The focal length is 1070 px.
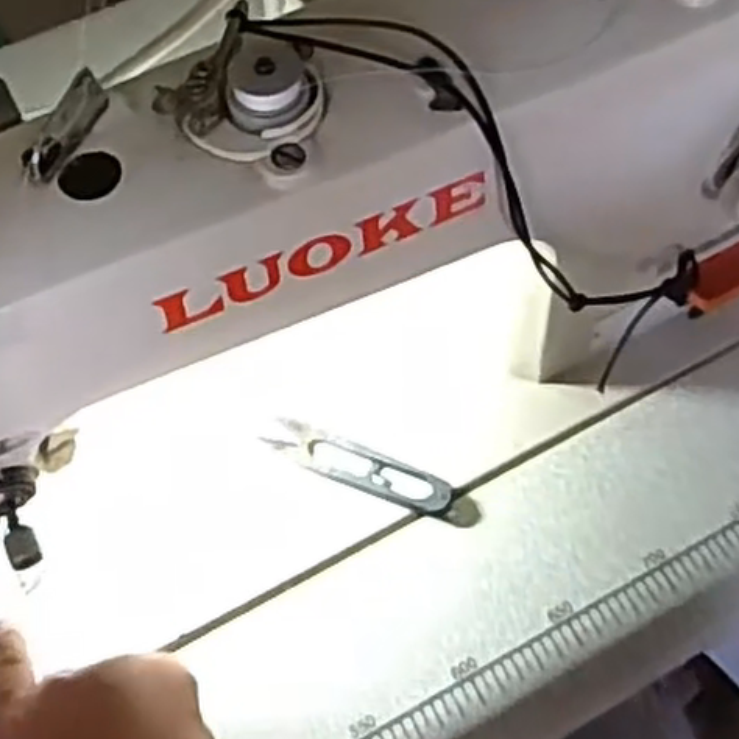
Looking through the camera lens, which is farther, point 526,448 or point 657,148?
point 526,448

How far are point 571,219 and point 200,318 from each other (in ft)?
0.52

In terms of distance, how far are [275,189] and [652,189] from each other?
0.18 meters

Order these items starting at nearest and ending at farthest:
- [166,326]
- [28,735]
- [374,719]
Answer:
[166,326], [28,735], [374,719]

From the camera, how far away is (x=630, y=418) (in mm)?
551

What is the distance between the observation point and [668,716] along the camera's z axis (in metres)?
1.23

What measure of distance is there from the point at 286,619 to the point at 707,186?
274 millimetres

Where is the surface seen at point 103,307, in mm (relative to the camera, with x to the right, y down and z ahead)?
(-87, -21, 346)

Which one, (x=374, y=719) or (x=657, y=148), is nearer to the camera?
(x=657, y=148)

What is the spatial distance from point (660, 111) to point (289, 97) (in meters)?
0.15

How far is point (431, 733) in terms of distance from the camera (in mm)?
482

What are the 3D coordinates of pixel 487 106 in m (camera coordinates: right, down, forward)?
(0.041, -0.092, 0.365)

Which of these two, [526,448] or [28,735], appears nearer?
[28,735]

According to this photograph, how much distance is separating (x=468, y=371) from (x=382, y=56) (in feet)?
0.73

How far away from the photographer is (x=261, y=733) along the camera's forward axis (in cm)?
48.3

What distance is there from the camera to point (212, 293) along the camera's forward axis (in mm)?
364

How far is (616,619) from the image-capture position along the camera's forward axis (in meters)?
0.50

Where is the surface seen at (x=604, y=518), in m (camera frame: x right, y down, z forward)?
(0.111, 0.069, 0.527)

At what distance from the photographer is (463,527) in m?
0.53

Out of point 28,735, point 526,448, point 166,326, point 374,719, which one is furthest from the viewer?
point 526,448

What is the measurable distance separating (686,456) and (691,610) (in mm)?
74

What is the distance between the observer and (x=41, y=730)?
41.7 cm

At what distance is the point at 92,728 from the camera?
41.6 cm
